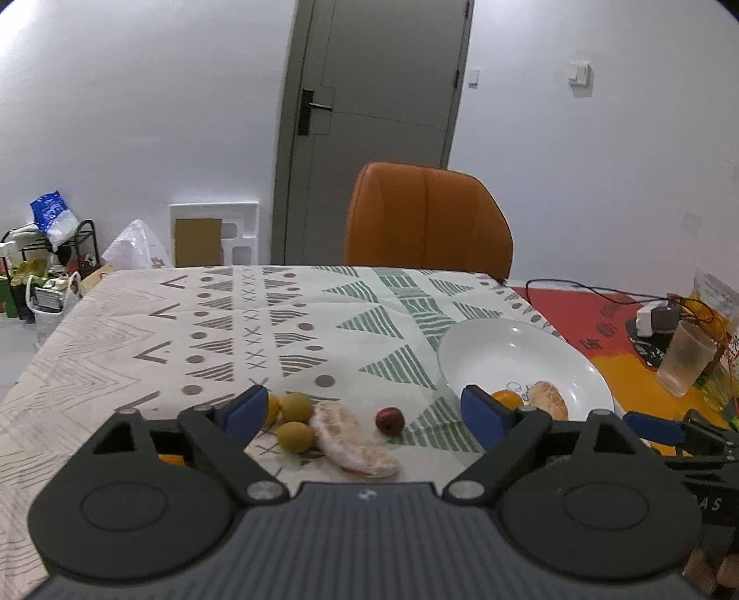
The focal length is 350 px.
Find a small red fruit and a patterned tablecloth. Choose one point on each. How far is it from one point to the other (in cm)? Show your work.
Small red fruit: at (390, 419), depth ≈ 27.4 cm
Patterned tablecloth: at (286, 323), depth ≈ 39.6 cm
Offset in the image plane ≈ 13.5 cm
Depth offset = 39.6 - 27.4 = 12.2 cm
Straight-line distance = sqrt(offset in the image plane^2 + depth offset^2) = sqrt(13.5^2 + 12.2^2) = 18.2 cm
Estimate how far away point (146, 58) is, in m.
1.04
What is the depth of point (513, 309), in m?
0.51
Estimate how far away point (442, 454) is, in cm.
26.5
